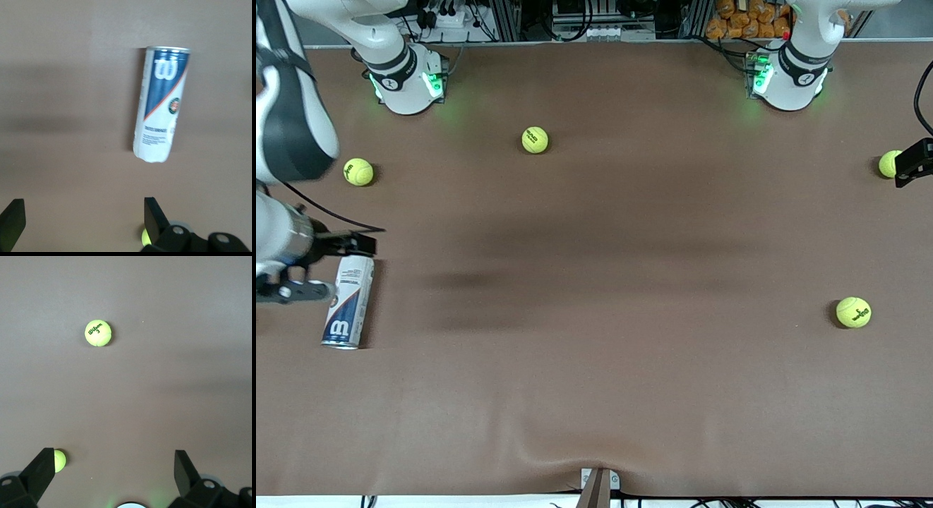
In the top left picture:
(1) gripper has to go left to reach the can at 161,102? Return a boolean.
Solution: false
(2) Where along the depth axis is the can at 161,102, counting from the camera? Answer in centimetres. Digits only.
Solution: 35.5
(3) up/down in my cam frame to face the can at 161,102
Solution: up
